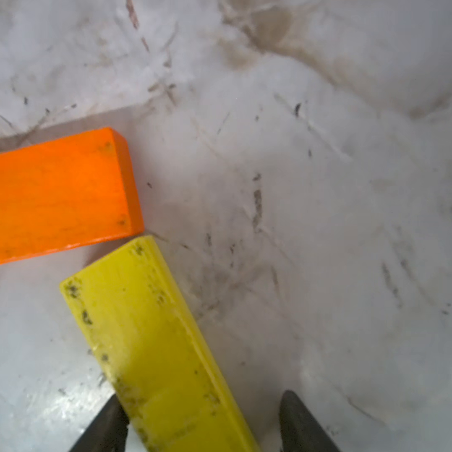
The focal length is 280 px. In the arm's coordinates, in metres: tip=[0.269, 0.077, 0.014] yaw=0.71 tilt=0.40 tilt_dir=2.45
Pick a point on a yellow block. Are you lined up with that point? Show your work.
Yellow block: pixel (124, 299)
Where the gripper would land: (206, 408)
Offset right in the picture: about -0.023 m
Offset up in the picture: about 0.037 m
Picture right, in the arm's axes = (cos(yaw), sin(yaw)) = (cos(0.71), sin(0.71)) = (0.758, 0.652)
Picture up, in the arm's axes = (-sin(yaw), cos(yaw)) = (-0.652, 0.758)
Move = offset right * picture right + offset up * picture up = -0.023 * (0.758, 0.652) + 0.037 * (-0.652, 0.758) = (-0.042, 0.013) m
Target = tip + move = (0.269, 0.077) + (-0.042, 0.013) = (0.227, 0.090) m
Distance to move = sqrt((-0.042)^2 + 0.013^2) = 0.044 m
Lined up (within 0.02 m)? 0.044 >= 0.02, so no
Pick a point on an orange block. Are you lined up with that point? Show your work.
Orange block: pixel (46, 198)
Where the gripper would land: (206, 408)
Offset right in the picture: about -0.045 m
Offset up in the picture: about 0.064 m
Picture right, in the arm's axes = (cos(yaw), sin(yaw)) = (cos(0.71), sin(0.71)) = (0.758, 0.652)
Picture up, in the arm's axes = (-sin(yaw), cos(yaw)) = (-0.652, 0.758)
Move = offset right * picture right + offset up * picture up = -0.045 * (0.758, 0.652) + 0.064 * (-0.652, 0.758) = (-0.076, 0.019) m
Target = tip + move = (0.269, 0.077) + (-0.076, 0.019) = (0.193, 0.096) m
Distance to move = sqrt((-0.076)^2 + 0.019^2) = 0.078 m
Lined up (within 0.02 m)? 0.078 >= 0.02, so no
